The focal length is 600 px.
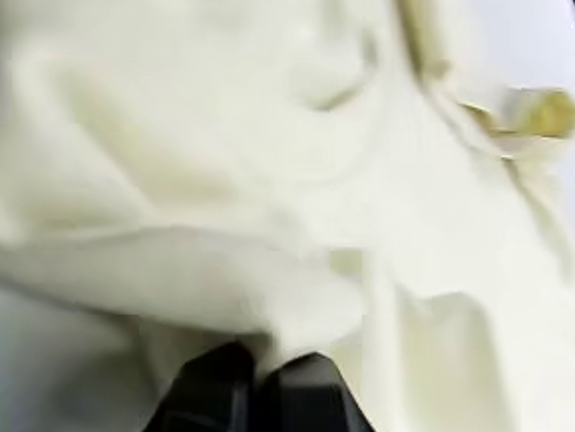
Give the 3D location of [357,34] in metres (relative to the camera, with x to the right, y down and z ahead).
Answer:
(0.021, -0.053, 0.193)

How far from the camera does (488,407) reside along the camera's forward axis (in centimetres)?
16.4

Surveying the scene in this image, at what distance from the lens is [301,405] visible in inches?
2.83

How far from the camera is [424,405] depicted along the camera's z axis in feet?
0.51

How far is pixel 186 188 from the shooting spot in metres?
0.10

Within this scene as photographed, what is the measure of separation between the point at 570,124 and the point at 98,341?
0.29 meters

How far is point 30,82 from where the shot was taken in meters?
0.09

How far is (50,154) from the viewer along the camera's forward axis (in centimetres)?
8.6

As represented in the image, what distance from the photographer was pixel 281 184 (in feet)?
0.45

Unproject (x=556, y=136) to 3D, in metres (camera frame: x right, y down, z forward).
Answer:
(0.133, -0.038, 0.317)

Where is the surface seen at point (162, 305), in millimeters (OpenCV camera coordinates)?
(-19, 14, 92)

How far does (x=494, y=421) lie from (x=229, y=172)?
108mm

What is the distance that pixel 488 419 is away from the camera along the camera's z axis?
0.16 m

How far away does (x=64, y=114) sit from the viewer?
8.9 cm

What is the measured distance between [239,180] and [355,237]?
49 mm
